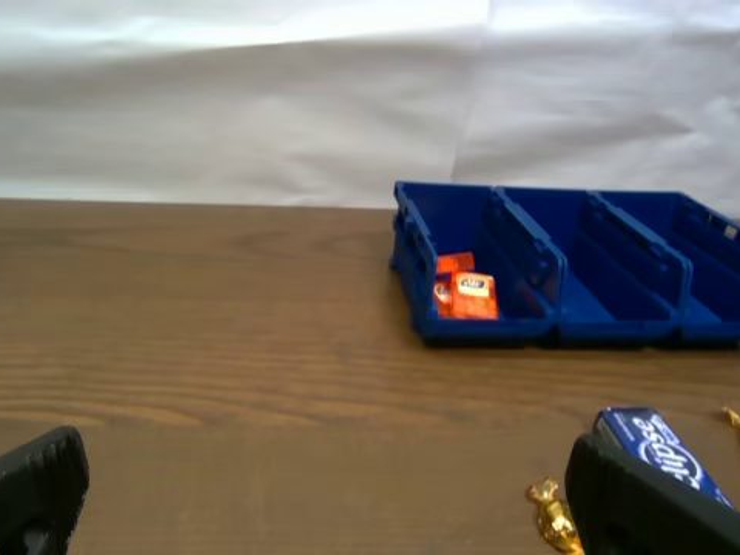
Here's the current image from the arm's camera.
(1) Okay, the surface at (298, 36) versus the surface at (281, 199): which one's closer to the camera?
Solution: The surface at (298, 36).
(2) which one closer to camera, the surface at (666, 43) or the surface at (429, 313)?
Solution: The surface at (429, 313).
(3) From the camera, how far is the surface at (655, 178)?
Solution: About 664 millimetres.
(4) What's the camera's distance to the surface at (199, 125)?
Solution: About 547 millimetres.
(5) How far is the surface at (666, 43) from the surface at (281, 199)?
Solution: About 457 millimetres.
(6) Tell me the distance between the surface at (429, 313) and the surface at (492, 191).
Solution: About 164 millimetres.
